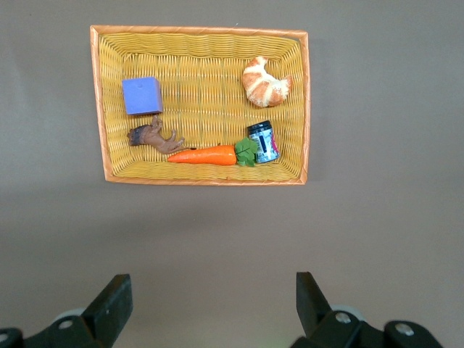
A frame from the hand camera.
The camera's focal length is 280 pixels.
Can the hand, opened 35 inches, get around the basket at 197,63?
yes
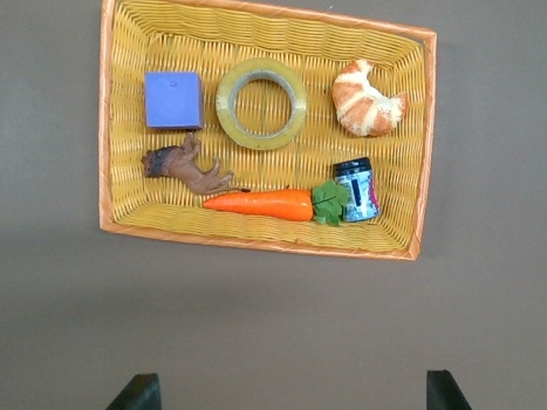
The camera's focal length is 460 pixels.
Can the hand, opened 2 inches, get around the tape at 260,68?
no
